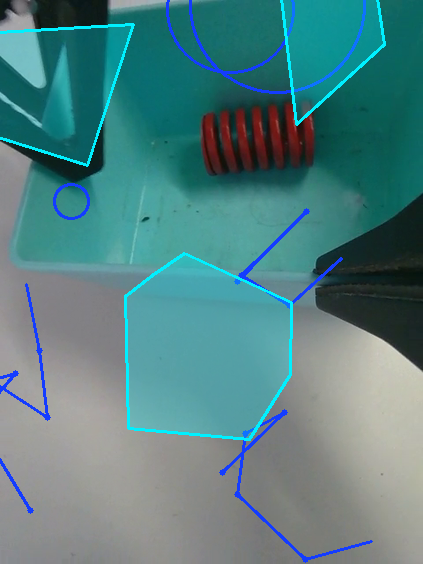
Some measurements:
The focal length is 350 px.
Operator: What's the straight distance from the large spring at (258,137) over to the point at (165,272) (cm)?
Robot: 8.9
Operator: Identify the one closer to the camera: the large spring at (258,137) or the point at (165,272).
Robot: point at (165,272)
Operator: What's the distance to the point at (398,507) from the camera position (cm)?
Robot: 14.2
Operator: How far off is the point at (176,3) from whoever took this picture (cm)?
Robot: 12.7
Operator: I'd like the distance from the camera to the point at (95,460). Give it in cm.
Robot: 16.2
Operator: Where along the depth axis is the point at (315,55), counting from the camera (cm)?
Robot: 13.7
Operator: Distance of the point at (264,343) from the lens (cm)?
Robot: 16.6
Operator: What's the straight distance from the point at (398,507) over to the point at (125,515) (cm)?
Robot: 11.8
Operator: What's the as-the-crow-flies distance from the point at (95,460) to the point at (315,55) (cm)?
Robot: 20.2
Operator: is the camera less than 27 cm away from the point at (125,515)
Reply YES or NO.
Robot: YES
